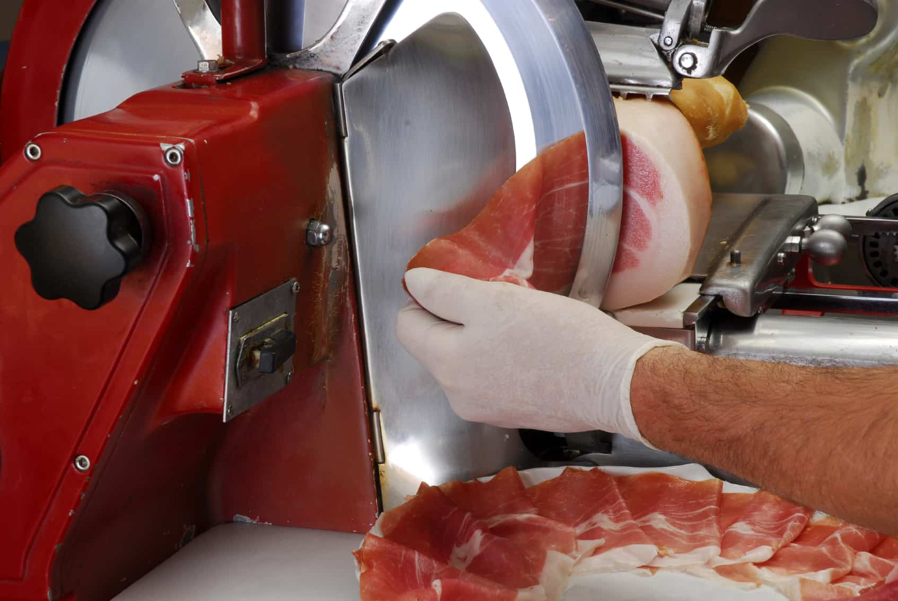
The white latex glove at (522, 355) appears at a camera distance of nine hundred sixty-one millimetres.
The camera sees the small metal plate at (253, 328) at a depth of nine hundred forty-one millimetres.
From the lens, the spot at (59, 166) is about eight hundred eighty-three millimetres away.
The camera sees the thickness adjustment knob at (82, 244) at a depth of eight hundred fifty-two millimetres.
